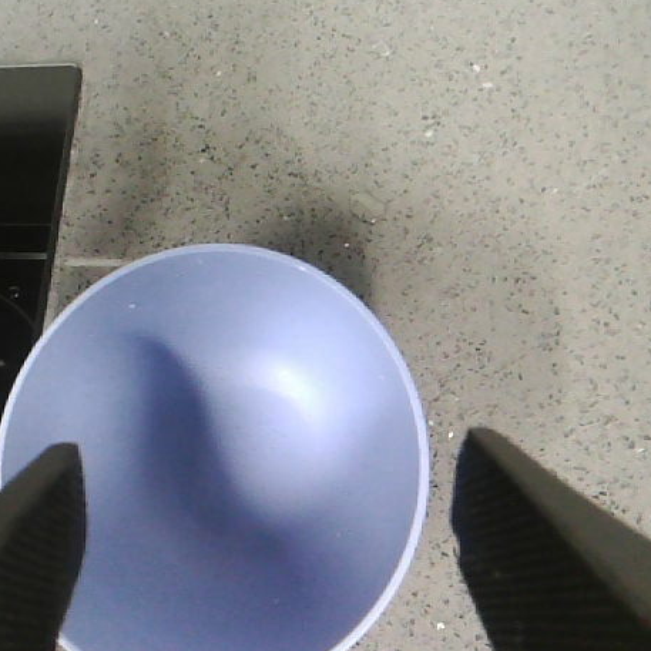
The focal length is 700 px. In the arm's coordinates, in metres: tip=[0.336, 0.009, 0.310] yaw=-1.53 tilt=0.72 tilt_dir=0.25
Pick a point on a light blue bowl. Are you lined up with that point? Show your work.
Light blue bowl: at (234, 398)
Where the gripper would land if lowered vertically: (352, 517)
Gap right in the picture ≈ -0.049 m
Gap up in the picture ≈ 0.052 m
Picture right, in the arm's axes = (cos(yaw), sin(yaw)) = (cos(-1.53), sin(-1.53)) = (0.041, -0.999)
Picture up, in the arm's axes = (-sin(yaw), cos(yaw)) = (0.999, 0.041)
Move = gap right * picture right + gap up * picture up = -0.049 * (0.041, -0.999) + 0.052 * (0.999, 0.041) = (0.050, 0.051) m
Target = tip + move = (0.336, 0.009) + (0.050, 0.051) = (0.386, 0.060) m
Distance to move = sqrt(0.050^2 + 0.051^2) = 0.071 m
Lined up (within 0.02 m)? 0.071 >= 0.02, so no
